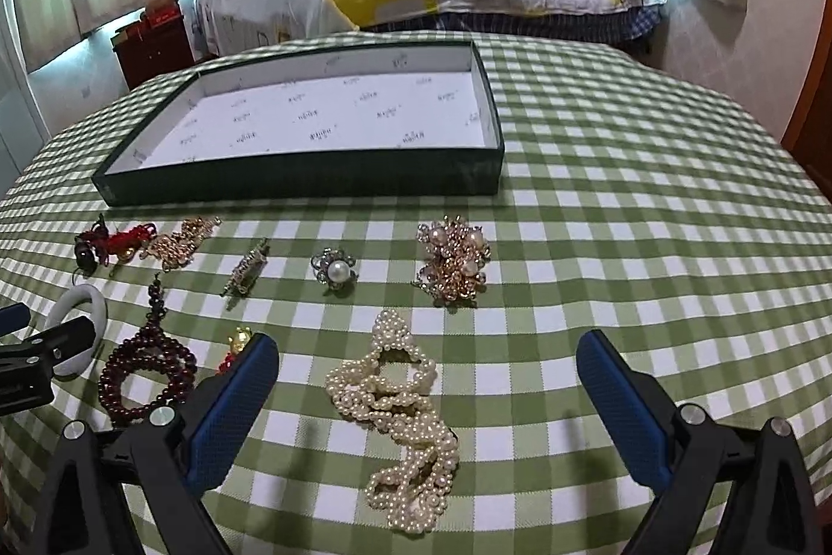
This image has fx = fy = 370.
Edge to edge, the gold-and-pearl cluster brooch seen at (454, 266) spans 3.4 centimeters.
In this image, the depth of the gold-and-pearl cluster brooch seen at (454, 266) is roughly 17.4 centimeters.
